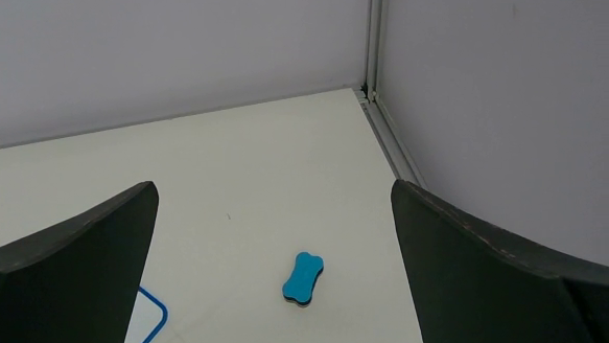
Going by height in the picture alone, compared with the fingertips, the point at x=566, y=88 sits higher.
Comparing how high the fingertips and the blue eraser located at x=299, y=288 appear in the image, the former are higher.
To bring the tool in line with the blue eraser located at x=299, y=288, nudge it right.
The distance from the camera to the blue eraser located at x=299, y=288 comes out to 55.6 cm.
